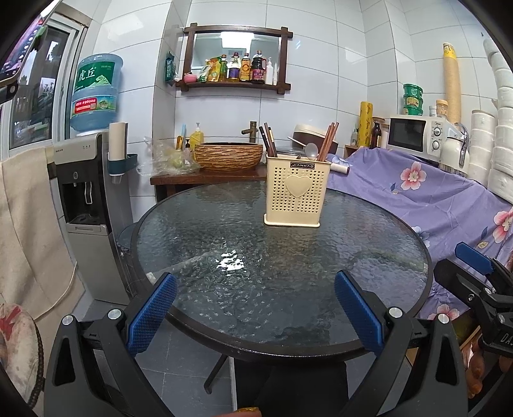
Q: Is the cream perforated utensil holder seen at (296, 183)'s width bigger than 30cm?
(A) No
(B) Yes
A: A
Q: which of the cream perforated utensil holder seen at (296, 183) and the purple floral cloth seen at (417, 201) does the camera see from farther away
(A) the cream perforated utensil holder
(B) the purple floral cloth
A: B
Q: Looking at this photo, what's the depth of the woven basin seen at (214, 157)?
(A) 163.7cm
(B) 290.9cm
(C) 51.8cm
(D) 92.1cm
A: D
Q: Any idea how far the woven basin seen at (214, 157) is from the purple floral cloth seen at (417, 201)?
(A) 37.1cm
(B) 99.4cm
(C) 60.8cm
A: B
